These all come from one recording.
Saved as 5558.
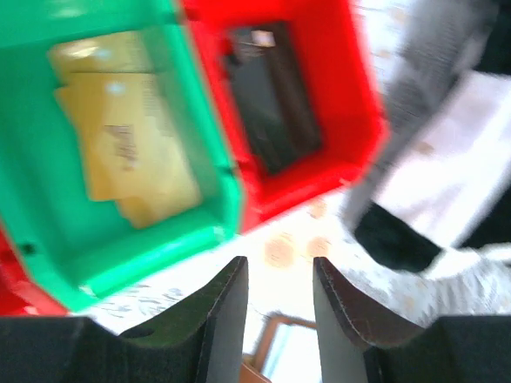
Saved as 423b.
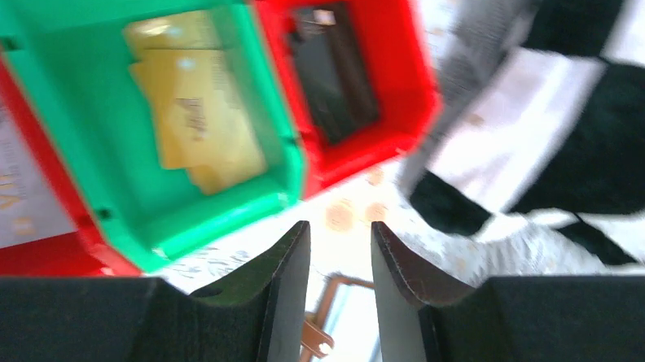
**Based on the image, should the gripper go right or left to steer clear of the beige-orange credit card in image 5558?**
Right.

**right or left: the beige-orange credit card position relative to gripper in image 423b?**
Left.

